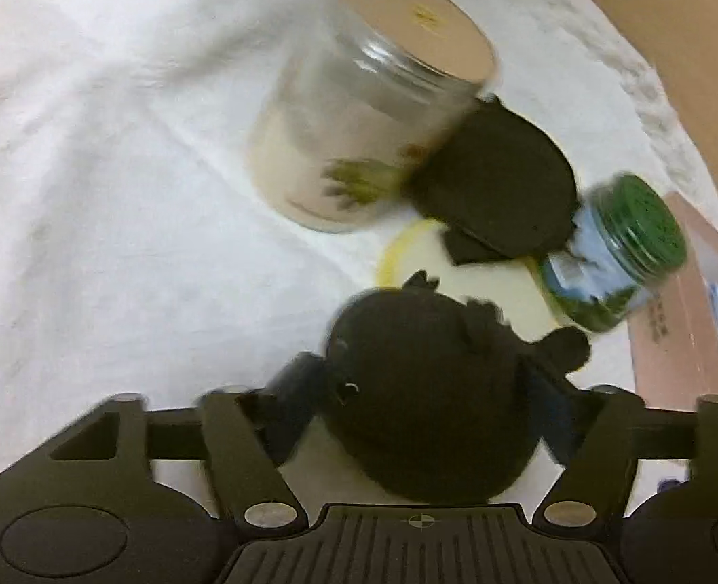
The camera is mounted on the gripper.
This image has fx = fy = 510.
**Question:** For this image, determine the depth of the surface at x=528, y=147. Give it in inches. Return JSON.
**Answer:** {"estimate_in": 11.5}

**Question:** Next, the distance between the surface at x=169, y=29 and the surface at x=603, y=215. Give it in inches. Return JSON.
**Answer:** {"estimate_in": 9.7}

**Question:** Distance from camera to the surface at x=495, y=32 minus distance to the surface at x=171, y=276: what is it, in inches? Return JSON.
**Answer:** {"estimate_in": 6.7}

